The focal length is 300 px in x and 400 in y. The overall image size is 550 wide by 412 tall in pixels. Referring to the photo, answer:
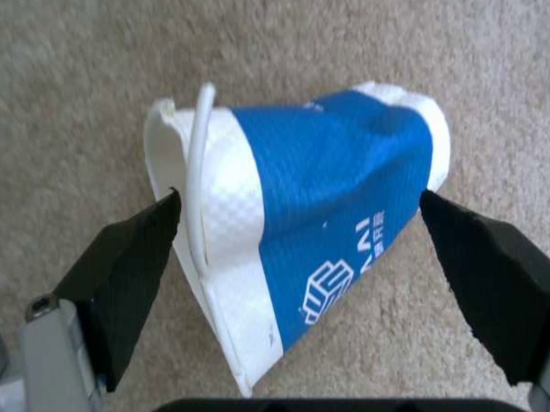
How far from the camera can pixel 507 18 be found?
223 millimetres

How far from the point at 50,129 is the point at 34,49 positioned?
2.5 centimetres

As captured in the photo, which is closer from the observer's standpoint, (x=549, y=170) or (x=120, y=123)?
(x=120, y=123)

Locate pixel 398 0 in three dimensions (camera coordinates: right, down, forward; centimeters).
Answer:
(8.0, -10.0, 18.8)

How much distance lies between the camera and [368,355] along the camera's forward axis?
0.596ft

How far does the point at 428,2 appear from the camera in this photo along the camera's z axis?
0.197 m

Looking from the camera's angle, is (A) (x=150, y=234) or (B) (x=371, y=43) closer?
(A) (x=150, y=234)

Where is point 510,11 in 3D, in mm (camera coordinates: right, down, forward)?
(184, -114, 223)

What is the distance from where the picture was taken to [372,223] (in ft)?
0.441

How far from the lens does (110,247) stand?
81mm

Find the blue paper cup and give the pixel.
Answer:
(333, 185)

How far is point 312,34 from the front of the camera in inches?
6.61

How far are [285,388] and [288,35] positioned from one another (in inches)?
5.80

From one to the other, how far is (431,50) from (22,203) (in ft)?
0.781

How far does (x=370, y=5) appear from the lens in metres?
0.182

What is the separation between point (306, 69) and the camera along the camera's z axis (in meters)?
0.166

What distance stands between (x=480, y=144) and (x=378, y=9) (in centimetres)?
10.9

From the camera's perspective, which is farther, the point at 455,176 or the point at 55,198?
the point at 455,176
